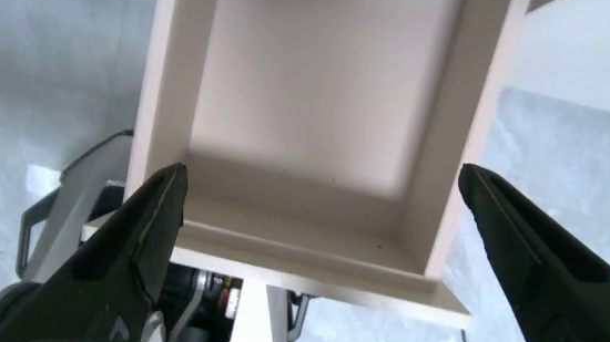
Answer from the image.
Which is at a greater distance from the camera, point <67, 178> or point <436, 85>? Point <67, 178> is the farther one.
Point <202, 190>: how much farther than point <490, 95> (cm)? It's 15.5 cm deeper.
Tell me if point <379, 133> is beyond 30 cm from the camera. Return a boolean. True
